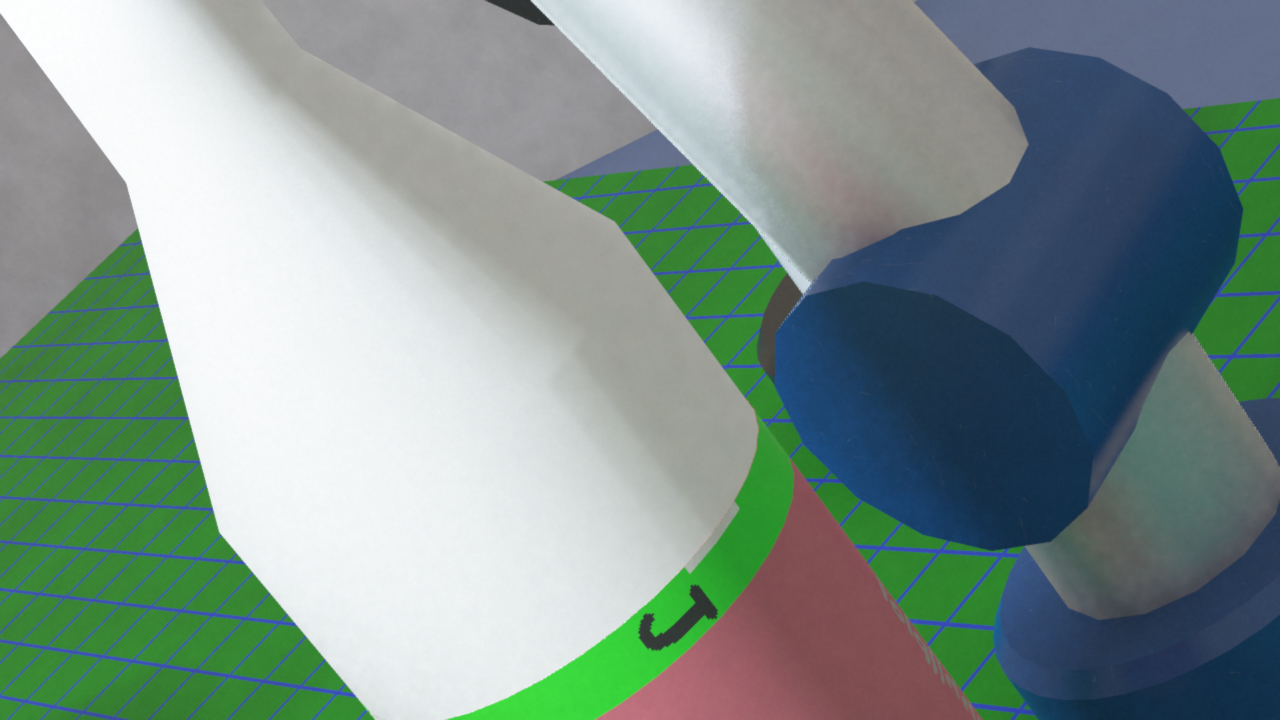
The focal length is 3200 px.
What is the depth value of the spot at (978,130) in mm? Around 580 mm
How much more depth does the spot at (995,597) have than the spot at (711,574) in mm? Around 251 mm
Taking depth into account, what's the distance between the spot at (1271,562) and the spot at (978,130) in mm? Around 99 mm
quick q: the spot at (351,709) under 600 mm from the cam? Nope
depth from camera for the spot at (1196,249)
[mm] Around 595 mm
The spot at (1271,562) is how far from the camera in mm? Around 596 mm
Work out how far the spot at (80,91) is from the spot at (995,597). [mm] Around 324 mm
